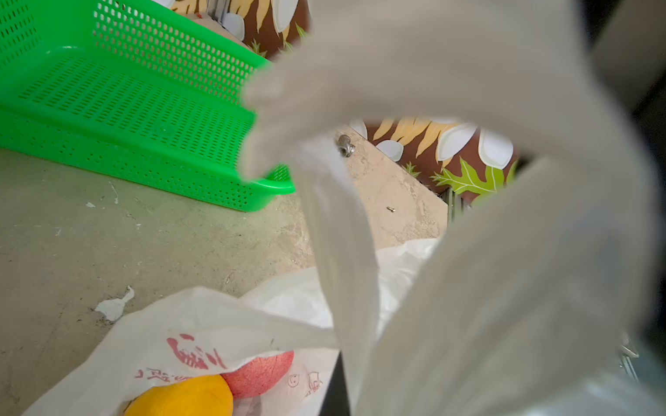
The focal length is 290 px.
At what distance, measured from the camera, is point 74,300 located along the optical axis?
287 millimetres

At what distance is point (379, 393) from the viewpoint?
0.236 ft

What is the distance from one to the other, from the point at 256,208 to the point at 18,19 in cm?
33.6

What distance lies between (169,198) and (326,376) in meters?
0.273

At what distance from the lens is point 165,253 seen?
1.132ft

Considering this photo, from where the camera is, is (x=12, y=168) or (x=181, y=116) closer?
(x=12, y=168)

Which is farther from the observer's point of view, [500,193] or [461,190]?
[461,190]

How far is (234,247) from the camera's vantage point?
38.7 cm

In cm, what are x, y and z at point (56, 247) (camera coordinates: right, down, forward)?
(-25.7, 3.3, 30.3)

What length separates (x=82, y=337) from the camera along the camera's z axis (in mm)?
277

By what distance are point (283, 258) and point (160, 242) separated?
0.465ft

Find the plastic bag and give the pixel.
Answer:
(179, 323)

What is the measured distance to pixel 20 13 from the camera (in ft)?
1.205

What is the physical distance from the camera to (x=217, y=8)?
28.67 inches

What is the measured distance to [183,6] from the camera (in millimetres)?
661

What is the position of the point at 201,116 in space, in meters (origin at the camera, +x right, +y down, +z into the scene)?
(-0.206, -0.138, 0.482)

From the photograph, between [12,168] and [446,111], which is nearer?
[446,111]

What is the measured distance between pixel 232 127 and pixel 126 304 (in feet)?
0.960
